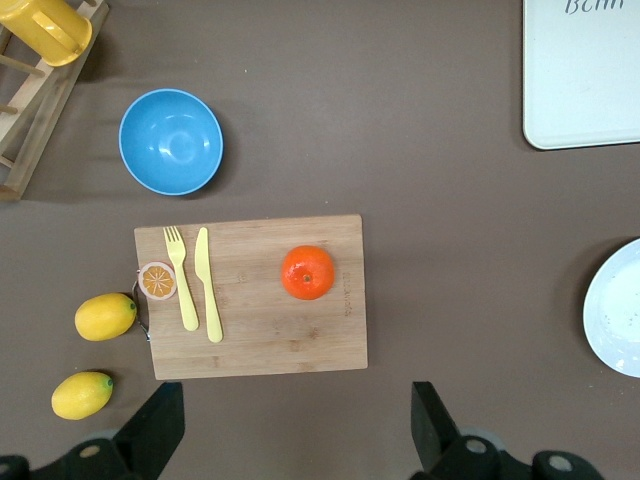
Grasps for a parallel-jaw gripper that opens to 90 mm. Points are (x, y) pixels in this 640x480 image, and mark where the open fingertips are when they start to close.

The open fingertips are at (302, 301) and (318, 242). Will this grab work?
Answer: Yes

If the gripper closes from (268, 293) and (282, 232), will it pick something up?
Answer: No

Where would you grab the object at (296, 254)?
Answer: [[275, 267], [339, 276]]

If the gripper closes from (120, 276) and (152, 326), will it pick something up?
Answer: No

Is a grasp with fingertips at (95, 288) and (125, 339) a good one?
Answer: Yes

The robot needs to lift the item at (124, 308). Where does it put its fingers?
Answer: [[92, 290], [127, 338]]

